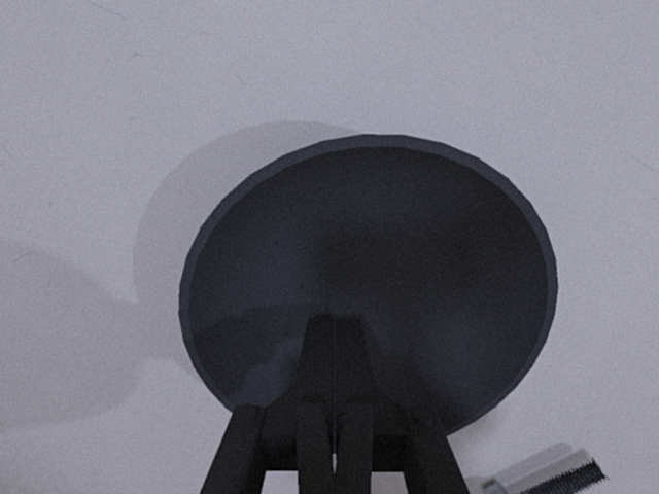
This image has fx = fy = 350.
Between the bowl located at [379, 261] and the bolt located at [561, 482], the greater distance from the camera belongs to the bolt.
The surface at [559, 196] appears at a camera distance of one hundred seventeen millimetres.
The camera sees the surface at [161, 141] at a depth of one hundred six millimetres.
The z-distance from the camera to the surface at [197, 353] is one hundred ten millimetres.
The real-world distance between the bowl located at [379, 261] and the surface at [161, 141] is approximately eighty millimetres.
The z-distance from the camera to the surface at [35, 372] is one hundred forty millimetres.
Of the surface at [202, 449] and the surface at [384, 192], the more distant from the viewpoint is the surface at [202, 449].
